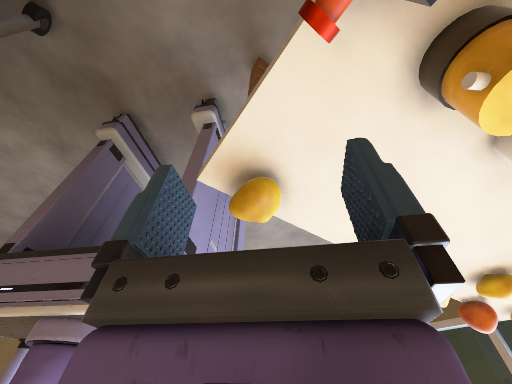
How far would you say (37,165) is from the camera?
1416 millimetres

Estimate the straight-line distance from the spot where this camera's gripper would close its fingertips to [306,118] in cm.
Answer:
27.0

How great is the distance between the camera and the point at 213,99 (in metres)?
1.02

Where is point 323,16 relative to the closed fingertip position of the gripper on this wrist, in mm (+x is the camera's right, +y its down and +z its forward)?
(59, -151, 68)

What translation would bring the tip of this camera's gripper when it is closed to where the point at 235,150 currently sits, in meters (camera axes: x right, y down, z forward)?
(-0.041, -0.070, 0.282)

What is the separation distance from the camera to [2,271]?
1.701ft

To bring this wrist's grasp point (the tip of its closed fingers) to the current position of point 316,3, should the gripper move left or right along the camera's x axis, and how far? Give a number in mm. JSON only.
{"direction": "right", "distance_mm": 54}

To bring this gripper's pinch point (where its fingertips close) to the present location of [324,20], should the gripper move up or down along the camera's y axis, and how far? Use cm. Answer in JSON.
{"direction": "up", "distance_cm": 14.9}

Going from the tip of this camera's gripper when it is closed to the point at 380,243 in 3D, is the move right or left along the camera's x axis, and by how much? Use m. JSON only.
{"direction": "right", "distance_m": 0.033}

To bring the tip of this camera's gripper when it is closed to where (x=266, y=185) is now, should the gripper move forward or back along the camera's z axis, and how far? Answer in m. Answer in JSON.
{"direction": "forward", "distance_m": 0.281}

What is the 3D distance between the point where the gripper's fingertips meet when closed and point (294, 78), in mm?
250

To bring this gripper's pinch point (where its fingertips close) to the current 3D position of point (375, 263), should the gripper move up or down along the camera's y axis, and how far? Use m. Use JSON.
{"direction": "down", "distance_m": 0.028}

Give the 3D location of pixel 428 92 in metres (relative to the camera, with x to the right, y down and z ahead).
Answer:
(0.246, -0.142, 0.312)

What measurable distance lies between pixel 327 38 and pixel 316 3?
0.102ft

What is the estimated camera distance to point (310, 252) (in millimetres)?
64

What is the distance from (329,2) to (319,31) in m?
0.02

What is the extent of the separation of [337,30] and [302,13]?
3.7cm

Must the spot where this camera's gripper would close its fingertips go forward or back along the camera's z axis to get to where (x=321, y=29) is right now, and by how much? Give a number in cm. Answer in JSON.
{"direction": "forward", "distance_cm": 7.5}

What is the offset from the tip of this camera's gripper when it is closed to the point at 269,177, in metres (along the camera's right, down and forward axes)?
(0.026, -0.022, 0.329)

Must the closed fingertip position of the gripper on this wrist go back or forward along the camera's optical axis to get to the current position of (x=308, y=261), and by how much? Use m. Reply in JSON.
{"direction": "back", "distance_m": 0.069}
